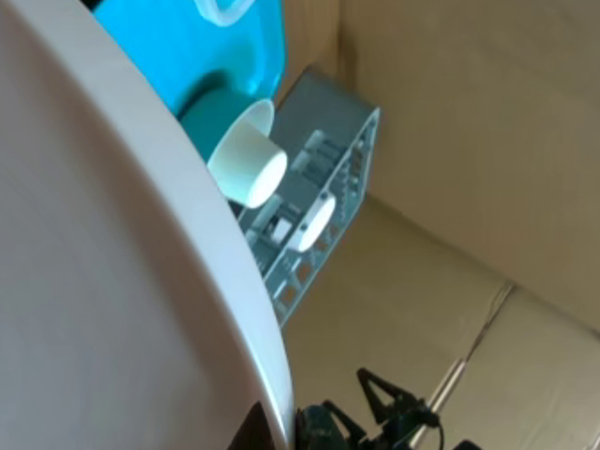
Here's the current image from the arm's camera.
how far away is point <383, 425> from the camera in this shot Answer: The depth is 73.8 centimetres.
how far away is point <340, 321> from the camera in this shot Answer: The depth is 126.3 centimetres.
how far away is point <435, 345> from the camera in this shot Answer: The depth is 125.0 centimetres.
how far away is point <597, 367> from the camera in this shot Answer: The depth is 122.3 centimetres.
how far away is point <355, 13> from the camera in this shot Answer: The depth is 70.6 centimetres.
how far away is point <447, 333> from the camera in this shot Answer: The depth is 125.2 centimetres.
